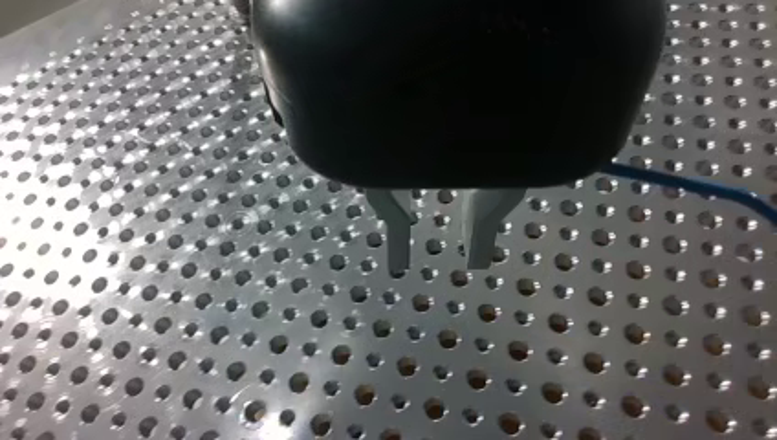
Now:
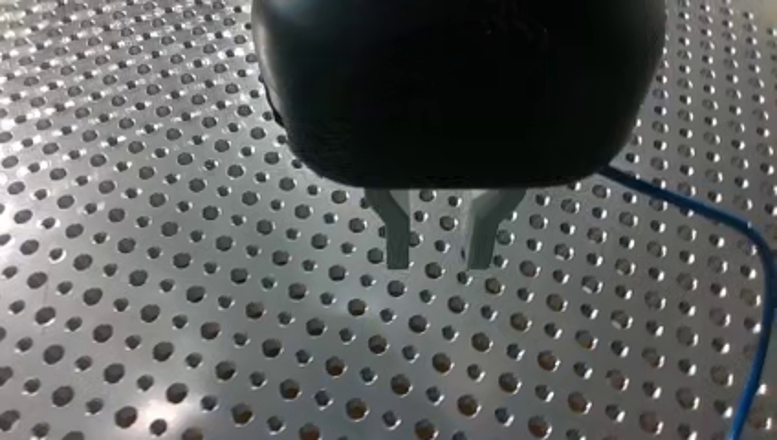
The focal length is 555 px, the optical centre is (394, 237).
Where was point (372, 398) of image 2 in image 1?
out of view
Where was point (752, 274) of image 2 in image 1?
out of view
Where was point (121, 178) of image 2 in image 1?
[372, 281]
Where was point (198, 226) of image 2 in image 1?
[482, 331]
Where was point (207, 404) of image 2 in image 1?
out of view
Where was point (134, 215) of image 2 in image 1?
[403, 326]
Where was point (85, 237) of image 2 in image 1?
[357, 361]
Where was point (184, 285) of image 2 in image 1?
[493, 411]
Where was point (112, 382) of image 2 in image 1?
out of view
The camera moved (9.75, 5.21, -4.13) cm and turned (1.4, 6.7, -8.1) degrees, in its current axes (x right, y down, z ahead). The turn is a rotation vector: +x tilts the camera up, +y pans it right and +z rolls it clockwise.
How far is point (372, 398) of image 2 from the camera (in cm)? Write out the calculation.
In image 1: out of view, so can't triangulate
Estimated depth: about 22.4 cm
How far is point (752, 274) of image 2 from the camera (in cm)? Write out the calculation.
In image 1: out of view, so can't triangulate
Estimated depth: about 26.3 cm
